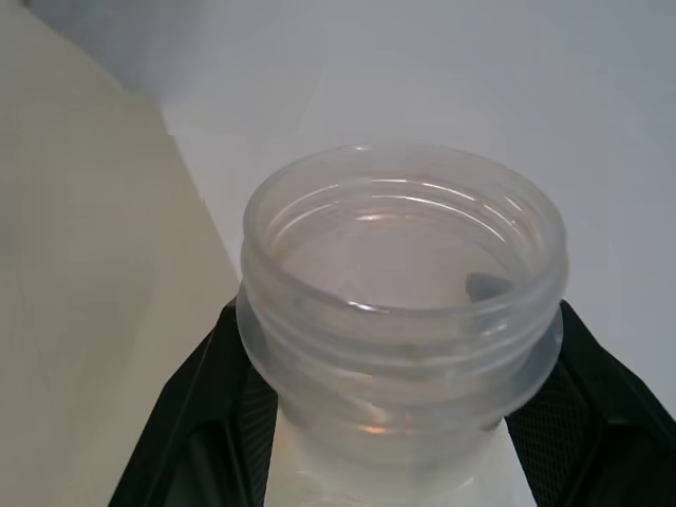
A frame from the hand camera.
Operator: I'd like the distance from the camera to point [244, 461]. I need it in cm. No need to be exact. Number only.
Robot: 6
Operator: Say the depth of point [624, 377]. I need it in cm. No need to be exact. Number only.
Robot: 6
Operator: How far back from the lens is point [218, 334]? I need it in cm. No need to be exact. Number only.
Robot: 7
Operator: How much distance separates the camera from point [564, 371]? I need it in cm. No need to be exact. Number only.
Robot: 7
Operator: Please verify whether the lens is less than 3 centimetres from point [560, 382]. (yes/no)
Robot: No.
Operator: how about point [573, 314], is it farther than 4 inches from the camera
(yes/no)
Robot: No.
